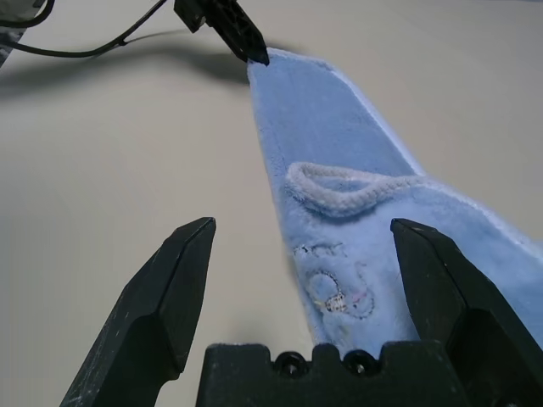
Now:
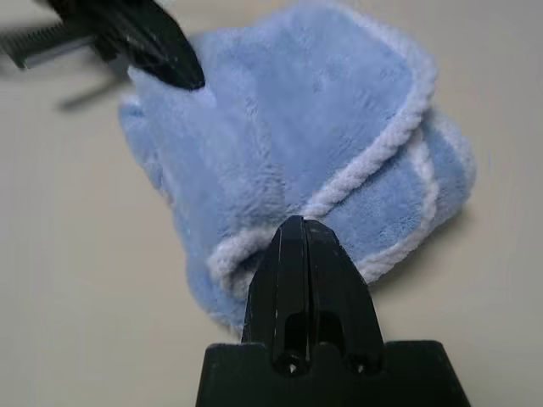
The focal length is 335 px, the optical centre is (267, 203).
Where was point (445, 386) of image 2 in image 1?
on the gripper
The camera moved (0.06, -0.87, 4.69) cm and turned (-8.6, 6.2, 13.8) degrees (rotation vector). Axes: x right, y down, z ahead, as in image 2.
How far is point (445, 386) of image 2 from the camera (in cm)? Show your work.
In image 1: it moves with the camera, so can't triangulate
Depth by eye ≈ 5.8 cm
